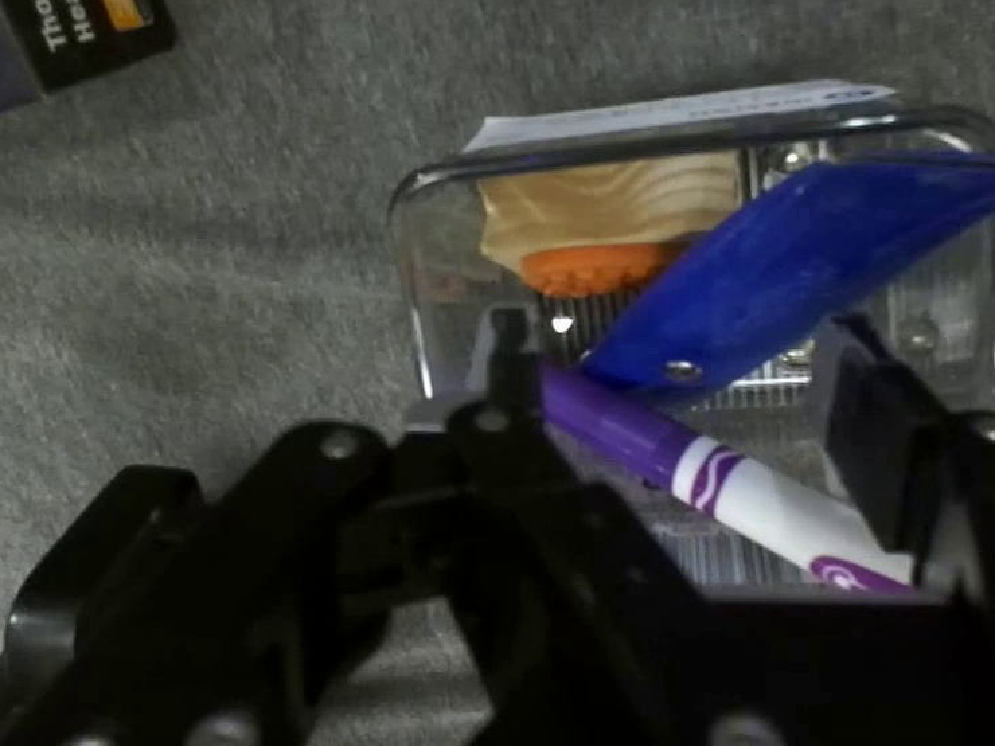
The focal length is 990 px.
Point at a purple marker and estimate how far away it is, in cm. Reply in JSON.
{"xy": [773, 508], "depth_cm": 19.4}
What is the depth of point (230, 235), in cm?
26.8
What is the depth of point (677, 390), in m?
0.21
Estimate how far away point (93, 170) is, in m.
0.27
